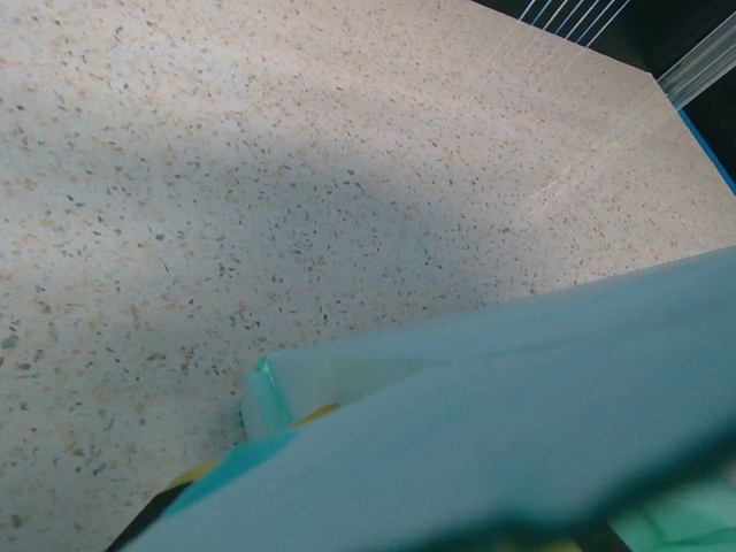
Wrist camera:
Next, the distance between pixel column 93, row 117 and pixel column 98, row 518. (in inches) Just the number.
6.4
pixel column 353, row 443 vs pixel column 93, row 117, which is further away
pixel column 93, row 117
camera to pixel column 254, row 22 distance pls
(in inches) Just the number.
11.0
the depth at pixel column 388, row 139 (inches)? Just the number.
11.1
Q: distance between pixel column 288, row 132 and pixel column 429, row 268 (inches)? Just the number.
4.2
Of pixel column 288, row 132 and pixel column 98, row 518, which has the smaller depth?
pixel column 98, row 518
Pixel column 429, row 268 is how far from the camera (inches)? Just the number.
9.6
